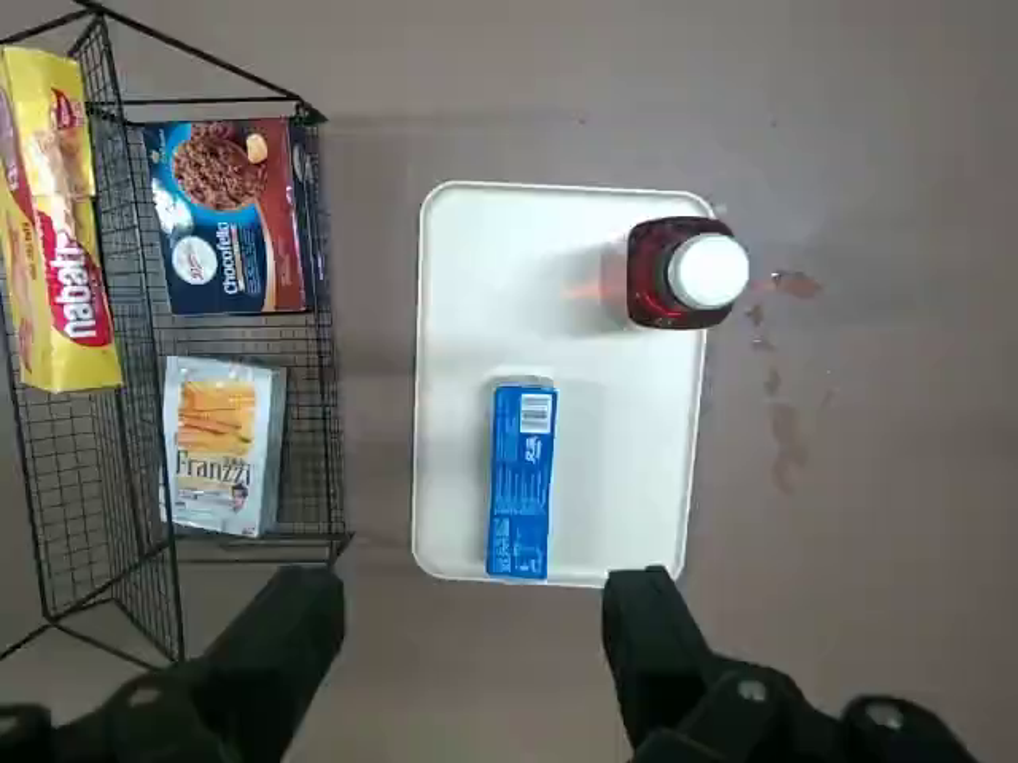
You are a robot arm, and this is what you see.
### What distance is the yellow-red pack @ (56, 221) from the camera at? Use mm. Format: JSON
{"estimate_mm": 355}

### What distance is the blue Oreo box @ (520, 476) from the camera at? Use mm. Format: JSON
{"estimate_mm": 535}

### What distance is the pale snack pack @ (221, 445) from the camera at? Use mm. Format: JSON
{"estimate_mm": 550}

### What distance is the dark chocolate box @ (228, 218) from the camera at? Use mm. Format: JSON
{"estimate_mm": 506}

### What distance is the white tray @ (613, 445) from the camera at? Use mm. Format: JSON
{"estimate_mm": 592}

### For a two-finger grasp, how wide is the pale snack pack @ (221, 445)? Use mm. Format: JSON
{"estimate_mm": 100}

